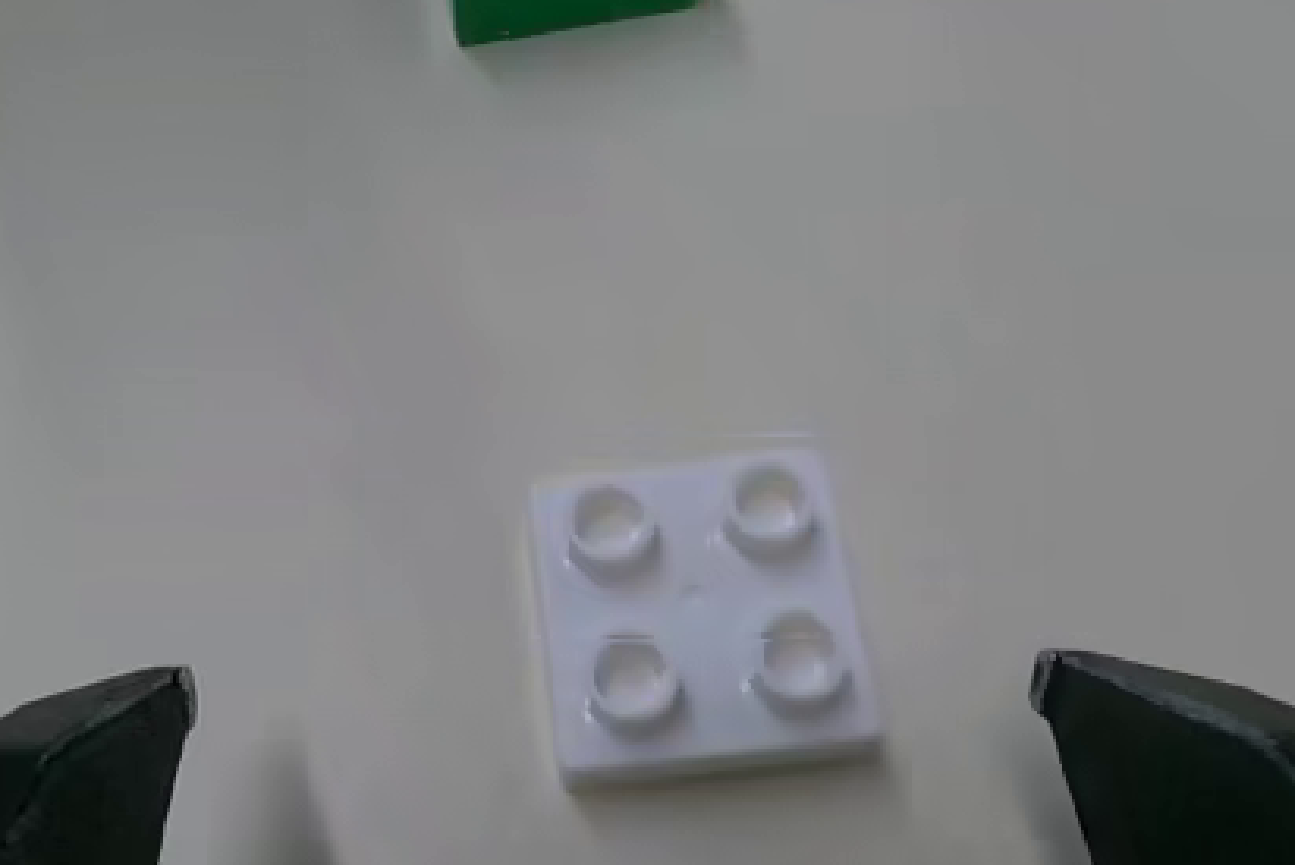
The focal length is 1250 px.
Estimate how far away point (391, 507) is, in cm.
13.6
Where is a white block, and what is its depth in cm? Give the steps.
Position in the image: (708, 621)
Edges: (542, 641), (853, 597)
Span in pixels = √((853 - 542)² + (641 - 597)²) = 314 px
Real span ≈ 3.1 cm
Distance = focal length × real span / span in pixels = 1250 × 3.1 / 314 = 12.3 cm
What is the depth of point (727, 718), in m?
0.121
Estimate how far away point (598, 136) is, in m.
0.154
